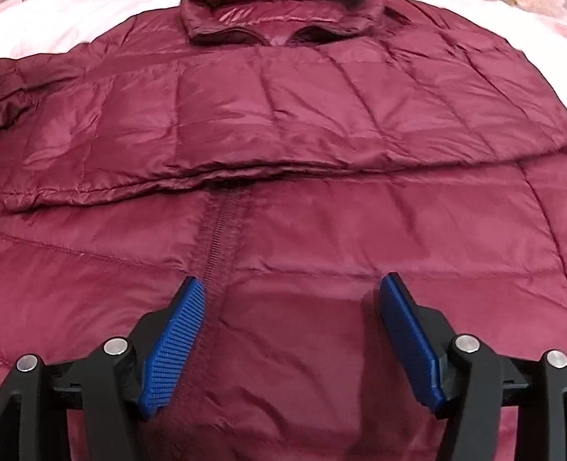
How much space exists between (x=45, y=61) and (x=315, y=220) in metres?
0.366

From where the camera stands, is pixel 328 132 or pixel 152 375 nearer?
pixel 152 375

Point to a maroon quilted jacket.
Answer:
[291,176]

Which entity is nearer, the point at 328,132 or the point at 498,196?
the point at 498,196

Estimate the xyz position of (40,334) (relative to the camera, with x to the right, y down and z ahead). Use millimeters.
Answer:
(-97, 45, 103)

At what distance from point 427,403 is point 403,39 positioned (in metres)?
0.297

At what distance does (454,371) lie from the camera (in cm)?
6.8

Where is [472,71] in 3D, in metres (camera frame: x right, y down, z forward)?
(0.155, -0.124, 0.216)

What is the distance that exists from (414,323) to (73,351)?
11.6 centimetres

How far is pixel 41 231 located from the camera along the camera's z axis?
0.141 m

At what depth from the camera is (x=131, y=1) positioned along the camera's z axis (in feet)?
1.398

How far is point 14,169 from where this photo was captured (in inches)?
6.78

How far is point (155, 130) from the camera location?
19.0 cm

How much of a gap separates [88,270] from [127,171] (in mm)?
64

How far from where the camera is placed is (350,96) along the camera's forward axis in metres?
0.206

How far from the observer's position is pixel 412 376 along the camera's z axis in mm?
80

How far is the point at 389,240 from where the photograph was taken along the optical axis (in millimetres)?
130
